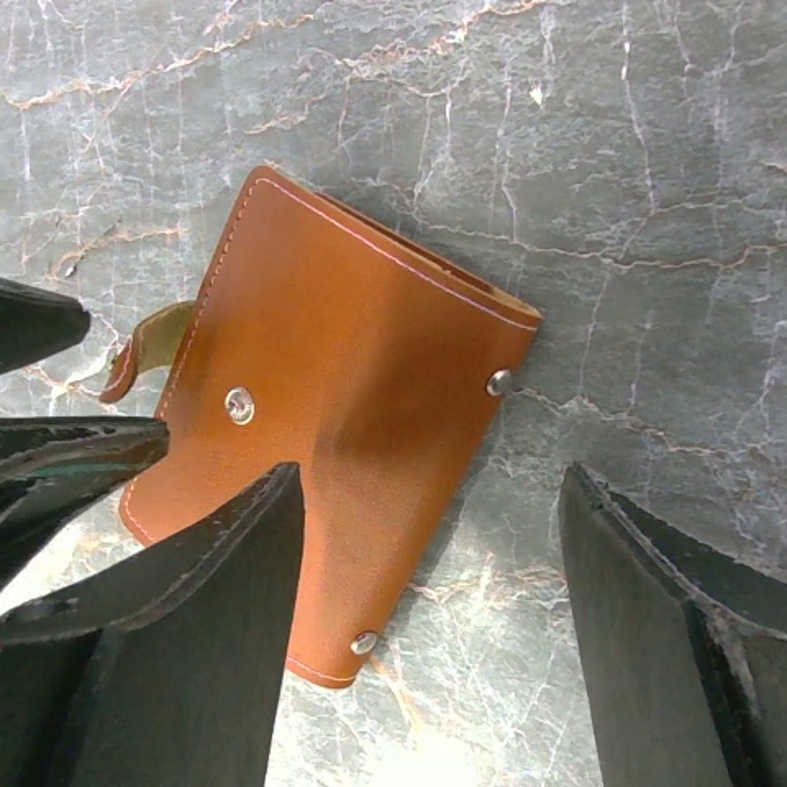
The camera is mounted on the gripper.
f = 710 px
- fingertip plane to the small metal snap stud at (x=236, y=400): 0.025 meters.
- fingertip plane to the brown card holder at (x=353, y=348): 0.024 meters.
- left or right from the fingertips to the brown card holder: Left.
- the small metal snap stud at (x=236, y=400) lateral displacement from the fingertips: 0.047 meters left.
